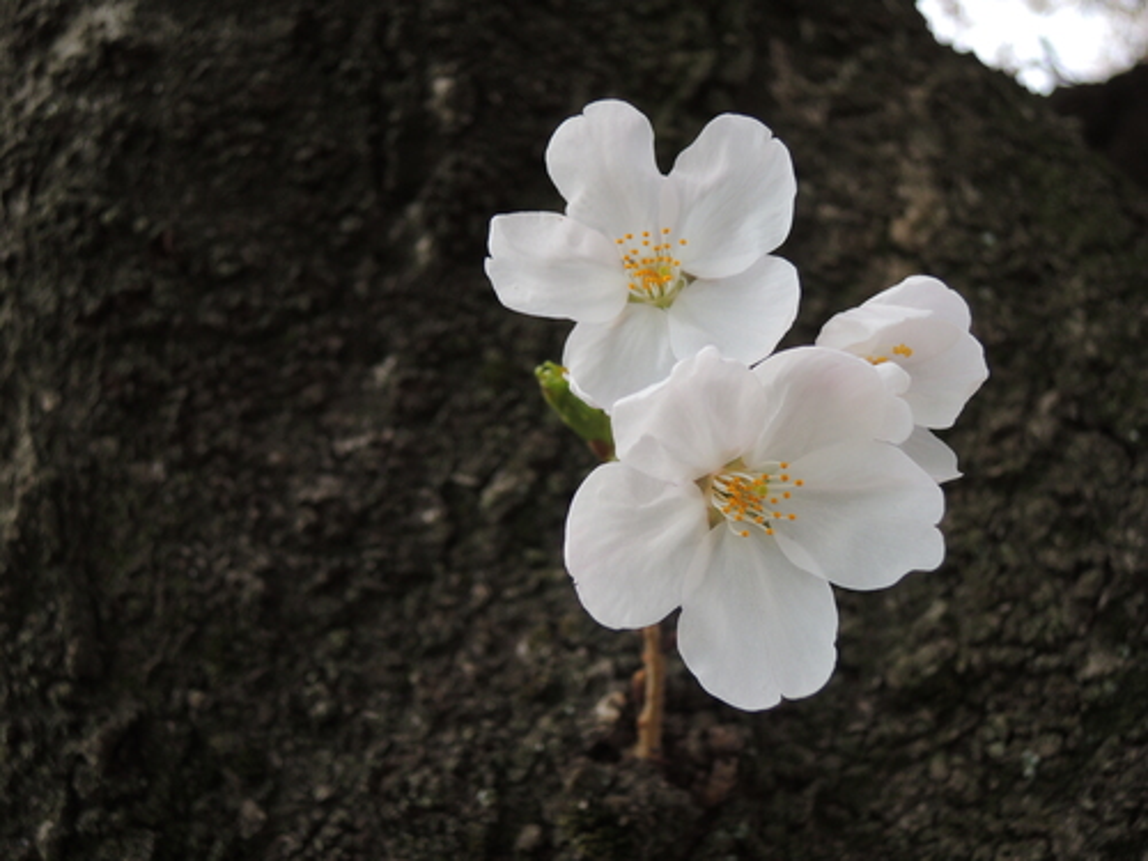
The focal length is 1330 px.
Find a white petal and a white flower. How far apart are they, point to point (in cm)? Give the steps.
White petal: pixel (756, 625), depth ~ 12.4 cm
White flower: pixel (754, 513), depth ~ 12.5 cm
Gap in the image plane ~ 1.0 cm
Depth gap = 12.5 - 12.4 = 0.1 cm
Distance = sqrt(gap in the image plane**2 + depth gap**2) = sqrt(1.0**2 + 0.1**2) = 1.0 cm
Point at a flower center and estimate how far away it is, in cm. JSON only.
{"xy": [754, 497], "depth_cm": 12.5}
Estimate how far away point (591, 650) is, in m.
0.164
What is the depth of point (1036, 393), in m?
0.178
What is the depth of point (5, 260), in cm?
16.9
